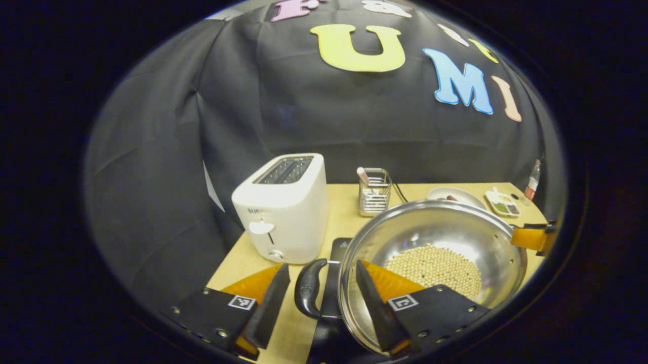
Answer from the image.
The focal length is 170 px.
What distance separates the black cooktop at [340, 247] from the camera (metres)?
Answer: The depth is 0.262 metres.
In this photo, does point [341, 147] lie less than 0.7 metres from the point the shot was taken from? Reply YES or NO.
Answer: YES.
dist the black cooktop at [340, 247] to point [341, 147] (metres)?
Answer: Estimated: 0.396 metres.
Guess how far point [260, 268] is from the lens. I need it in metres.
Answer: Depth: 0.263 metres.
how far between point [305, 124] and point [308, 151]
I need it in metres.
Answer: Just about 0.112 metres.
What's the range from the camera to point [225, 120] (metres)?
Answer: I'd estimate 0.497 metres.
